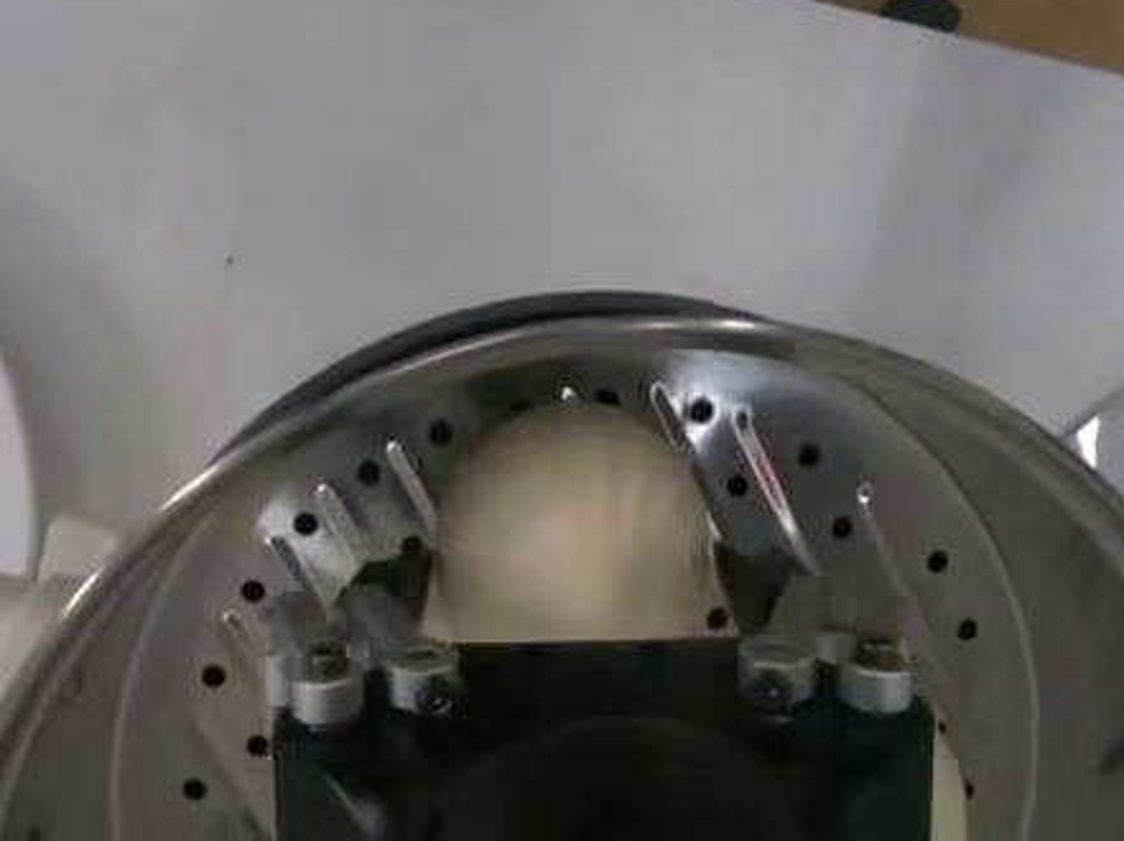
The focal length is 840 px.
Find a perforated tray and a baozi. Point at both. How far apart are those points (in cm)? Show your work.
Perforated tray: pixel (934, 595), depth ≈ 25.6 cm
Baozi: pixel (564, 518), depth ≈ 23.4 cm
Difference across the image ≈ 11.7 cm
Depth difference = 25.6 − 23.4 = 2.2 cm
Total distance = √(difference across the image² + depth difference²) = √(11.7² + 2.2²) = 11.9 cm
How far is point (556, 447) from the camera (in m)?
0.241
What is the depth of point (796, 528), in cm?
25.0
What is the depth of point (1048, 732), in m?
0.251
